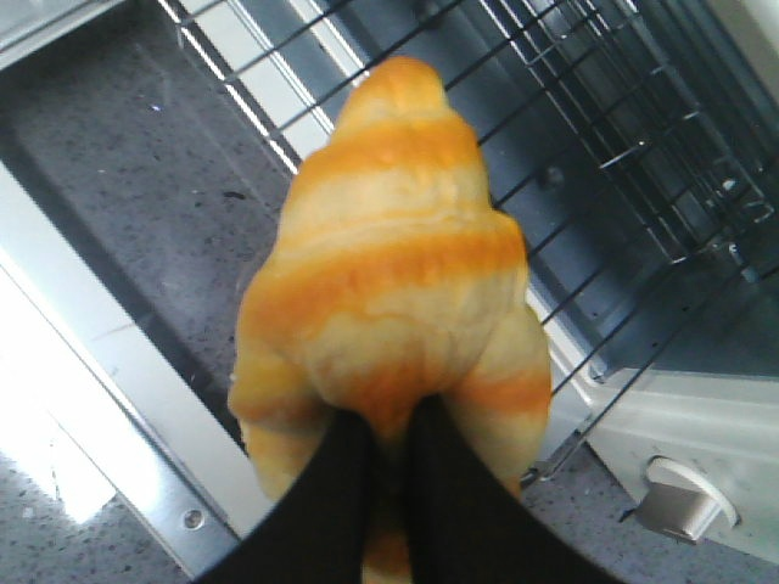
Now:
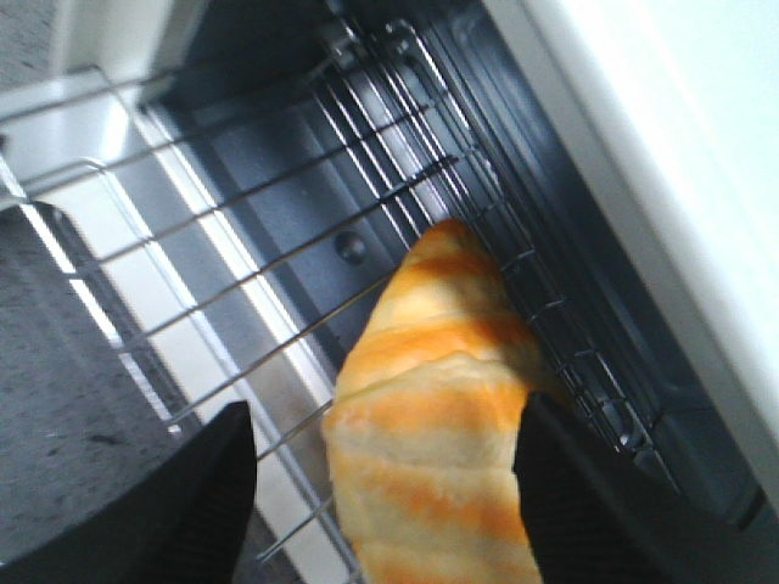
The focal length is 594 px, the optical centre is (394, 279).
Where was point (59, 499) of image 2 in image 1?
[207, 239]
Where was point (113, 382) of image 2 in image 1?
[237, 150]
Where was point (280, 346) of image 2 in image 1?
hidden
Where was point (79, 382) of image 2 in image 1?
[208, 150]
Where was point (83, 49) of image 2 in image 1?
out of view
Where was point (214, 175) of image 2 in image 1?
out of view
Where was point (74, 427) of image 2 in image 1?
[211, 185]
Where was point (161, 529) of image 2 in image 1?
on the gripper
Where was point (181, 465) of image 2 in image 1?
on the gripper
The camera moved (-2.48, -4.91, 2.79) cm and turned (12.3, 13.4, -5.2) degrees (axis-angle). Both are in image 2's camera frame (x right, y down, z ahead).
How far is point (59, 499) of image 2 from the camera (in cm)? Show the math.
Match in image 1: (207, 239)
Lens distortion: small
Corrected for the turn = (207, 239) rotated by (-12.3, -13.4, 5.2) degrees = (36, 345)
Parallax in y = 345 - 499 = -154 px
Pixels from centre = 345 - 279 = 66 px
Depth = (focal length * move down - pixels from centre * move ahead) / parallax = (594 * (-4.91) - 66 * 2.79) / (-154) = (-2916.54 - 184.14) / (-154) = -3100.68 / (-154) = 20.1 cm
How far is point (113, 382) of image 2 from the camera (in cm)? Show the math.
Match in image 1: (237, 150)
Lens distortion: small
Corrected for the turn = (237, 150) rotated by (-12.3, -13.4, 5.2) degrees = (90, 253)
Parallax in y = 253 - 382 = -129 px
Pixels from centre = 253 - 279 = -26 px
Depth = (focal length * move down - pixels from centre * move ahead) / parallax = (594 * (-4.91) - (-26) * 2.79) / (-129) = (-2916.54 - (-72.54)) / (-129) = -2844 / (-129) = 22.0 cm
